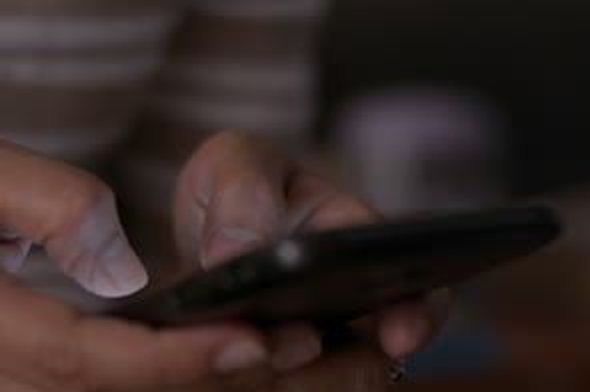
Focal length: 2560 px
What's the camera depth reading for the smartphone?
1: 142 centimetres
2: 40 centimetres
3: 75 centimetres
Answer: 3: 75 centimetres
